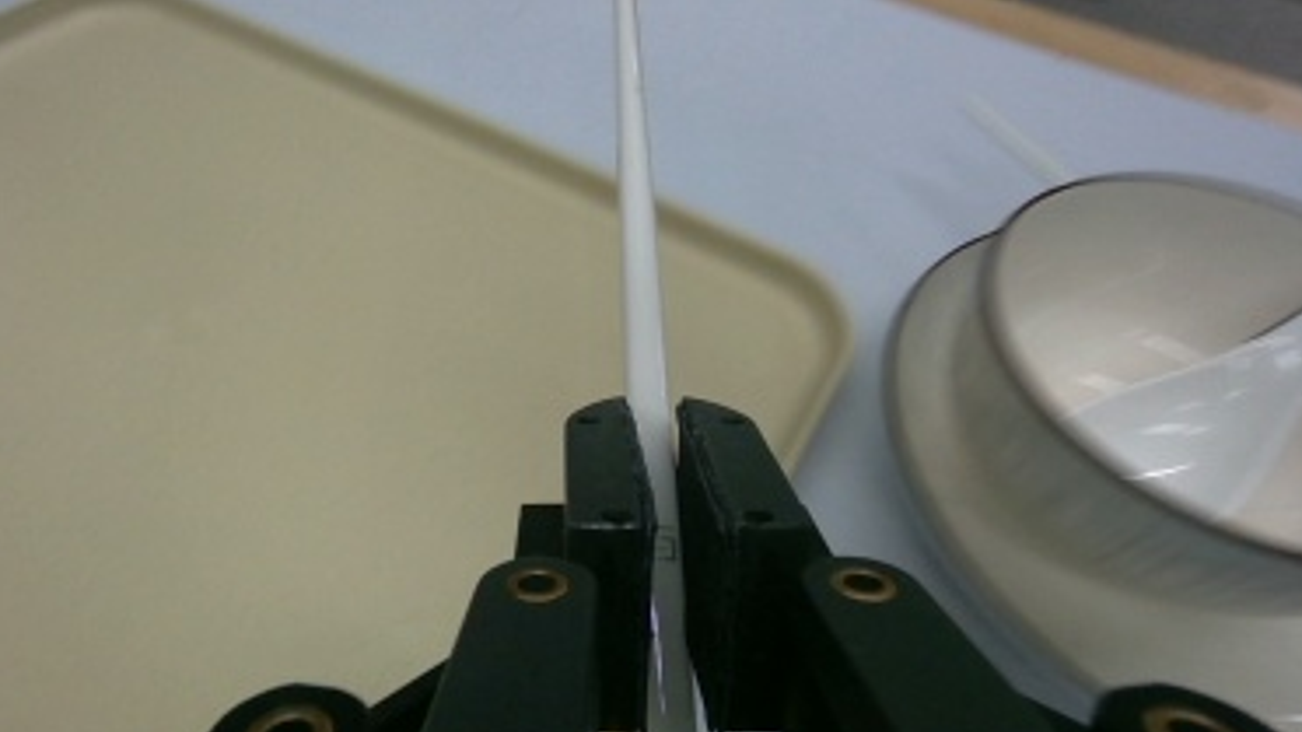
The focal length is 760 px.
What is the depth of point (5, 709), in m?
0.174
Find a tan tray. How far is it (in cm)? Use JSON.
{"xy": [236, 285], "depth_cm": 25.3}
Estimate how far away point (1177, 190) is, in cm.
19.9
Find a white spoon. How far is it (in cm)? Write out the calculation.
Position in the image: (1191, 429)
Edges: (1203, 363), (1259, 484)
Apparent size = √((1259 − 1203)² + (484 − 363)²) = 133 px
Real size ≈ 3.2 cm
Distance from the camera = focal length × real size ÷ apparent size = 760 × 3.2 ÷ 133 = 18.3 cm
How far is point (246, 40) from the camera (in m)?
0.331
